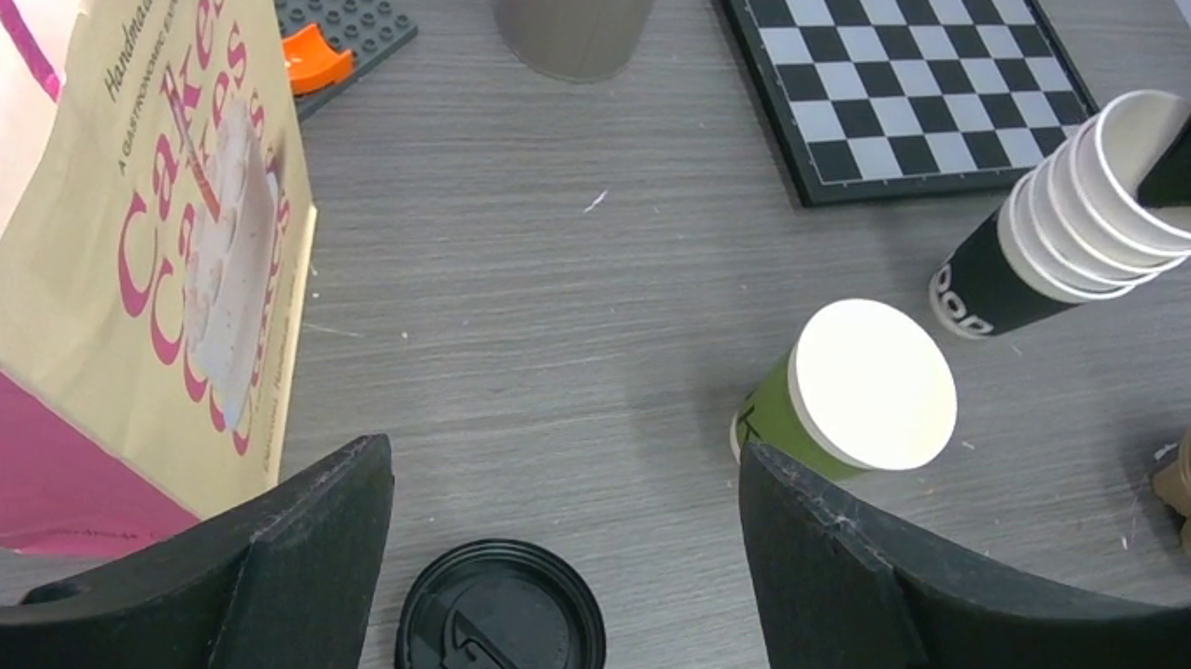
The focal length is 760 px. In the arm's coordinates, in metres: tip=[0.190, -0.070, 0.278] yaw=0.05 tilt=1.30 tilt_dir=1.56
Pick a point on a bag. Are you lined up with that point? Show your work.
Bag: at (74, 240)
Spot straight below the gripper: (456, 595)
Gap right in the image: about -0.106 m
Gap up in the image: about 0.046 m
Image right, in the arm's axes = (cos(yaw), sin(yaw)) = (cos(0.05), sin(0.05)) = (0.999, 0.050)
Image up, in the arm's axes = (-sin(yaw), cos(yaw)) = (-0.050, 0.999)
Move = gap right * image right + gap up * image up = -0.106 * (0.999, 0.050) + 0.046 * (-0.050, 0.999) = (-0.108, 0.041) m
Target = tip + move = (0.190, -0.070) + (-0.108, 0.041) = (0.082, -0.029) m
Length of the move = sqrt((-0.108)^2 + 0.041^2) = 0.116 m
Lined up (within 0.02 m)? 0.116 >= 0.02, so no
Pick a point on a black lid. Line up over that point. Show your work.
Black lid: at (502, 638)
Spot straight below the gripper: (456, 595)
Gap right in the image: about 0.022 m
Gap up in the image: about -0.018 m
Image right, in the arm's axes = (cos(yaw), sin(yaw)) = (cos(0.05), sin(0.05)) = (0.999, 0.050)
Image up, in the arm's axes = (-sin(yaw), cos(yaw)) = (-0.050, 0.999)
Move = gap right * image right + gap up * image up = 0.022 * (0.999, 0.050) + (-0.018) * (-0.050, 0.999) = (0.023, -0.017) m
Target = tip + move = (0.190, -0.070) + (0.023, -0.017) = (0.213, -0.087) m
Length of the move = sqrt(0.023^2 + (-0.017)^2) = 0.029 m
Lined up to begin with (within 0.02 m)? 0.029 >= 0.02, so no
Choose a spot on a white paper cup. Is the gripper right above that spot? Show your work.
White paper cup: at (1129, 135)
Spot straight below the gripper: (456, 595)
Gap right in the image: about 0.334 m
Gap up in the image: about 0.235 m
Image right, in the arm's axes = (cos(yaw), sin(yaw)) = (cos(0.05), sin(0.05)) = (0.999, 0.050)
Image up, in the arm's axes = (-sin(yaw), cos(yaw)) = (-0.050, 0.999)
Move = gap right * image right + gap up * image up = 0.334 * (0.999, 0.050) + 0.235 * (-0.050, 0.999) = (0.322, 0.251) m
Target = tip + move = (0.190, -0.070) + (0.322, 0.251) = (0.512, 0.181) m
Length of the move = sqrt(0.322^2 + 0.251^2) = 0.408 m
Lined up (within 0.02 m)? 0.408 >= 0.02, so no
